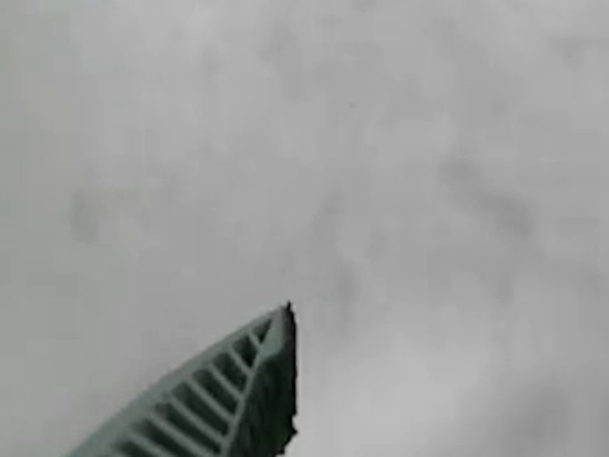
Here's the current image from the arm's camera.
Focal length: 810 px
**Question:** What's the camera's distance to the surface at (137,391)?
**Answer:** It's about 164 millimetres away.

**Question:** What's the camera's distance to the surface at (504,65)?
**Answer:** It's about 151 millimetres away.

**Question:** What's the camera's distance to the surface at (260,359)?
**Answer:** It's about 112 millimetres away.

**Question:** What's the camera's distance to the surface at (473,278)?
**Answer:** It's about 152 millimetres away.

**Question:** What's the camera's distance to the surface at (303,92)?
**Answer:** It's about 157 millimetres away.

